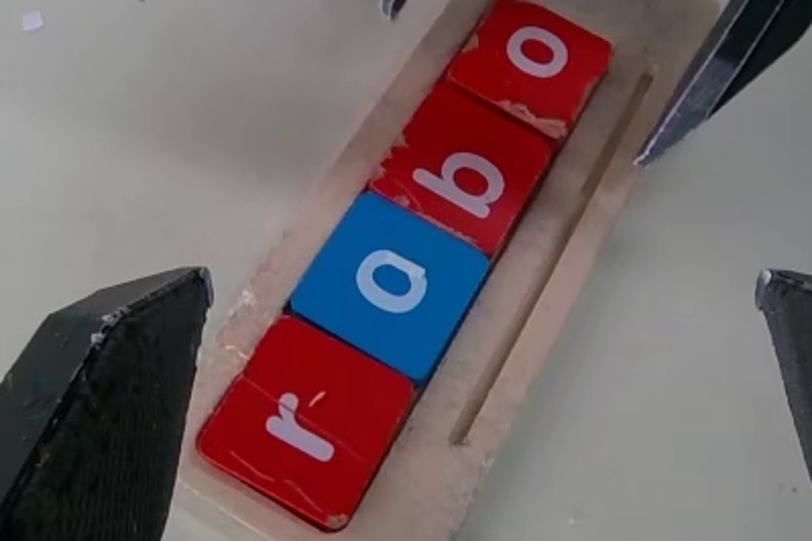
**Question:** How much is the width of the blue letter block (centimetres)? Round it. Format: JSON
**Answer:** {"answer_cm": 3}

